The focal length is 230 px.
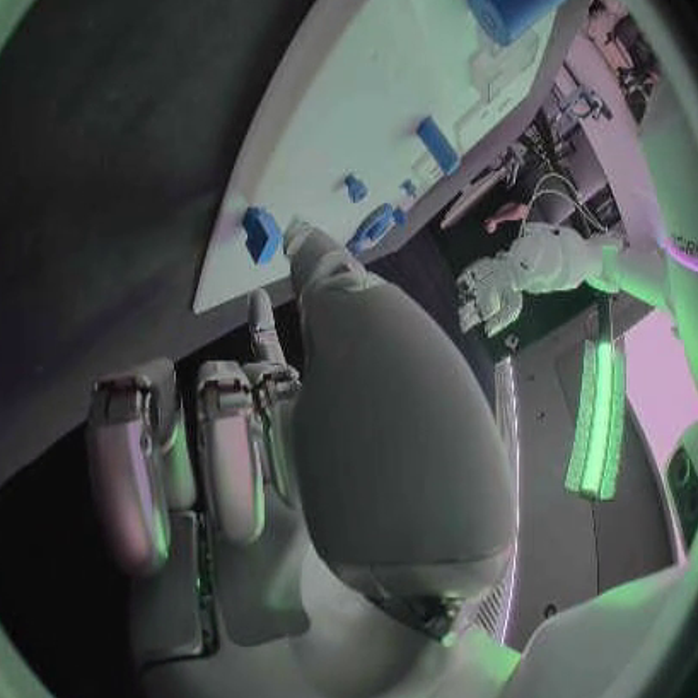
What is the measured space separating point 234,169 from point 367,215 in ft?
0.707

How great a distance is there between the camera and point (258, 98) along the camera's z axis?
72mm

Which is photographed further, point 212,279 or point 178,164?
point 212,279

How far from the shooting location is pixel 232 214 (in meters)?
0.117

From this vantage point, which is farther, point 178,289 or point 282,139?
point 178,289

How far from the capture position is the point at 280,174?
0.101 metres

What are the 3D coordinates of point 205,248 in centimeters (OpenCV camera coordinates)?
(-9.5, -5.4, 12.9)

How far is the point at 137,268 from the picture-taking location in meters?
0.092

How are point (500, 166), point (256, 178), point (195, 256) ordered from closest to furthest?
1. point (256, 178)
2. point (195, 256)
3. point (500, 166)

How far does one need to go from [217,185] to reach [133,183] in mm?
46

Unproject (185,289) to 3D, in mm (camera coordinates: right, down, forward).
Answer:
(-124, -36, 145)

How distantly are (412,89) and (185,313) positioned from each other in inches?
8.71

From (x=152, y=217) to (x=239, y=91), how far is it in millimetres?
64

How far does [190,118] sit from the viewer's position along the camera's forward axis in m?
0.058

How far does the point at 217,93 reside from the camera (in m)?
0.058

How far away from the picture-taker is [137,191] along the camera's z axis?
2.44 inches

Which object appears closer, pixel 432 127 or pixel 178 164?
pixel 178 164

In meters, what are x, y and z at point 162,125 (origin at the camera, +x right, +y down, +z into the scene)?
(-0.067, -0.067, 0.051)

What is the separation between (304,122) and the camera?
82mm

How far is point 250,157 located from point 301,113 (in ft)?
0.102

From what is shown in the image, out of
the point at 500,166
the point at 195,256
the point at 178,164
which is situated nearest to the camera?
the point at 178,164

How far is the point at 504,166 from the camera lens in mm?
1171
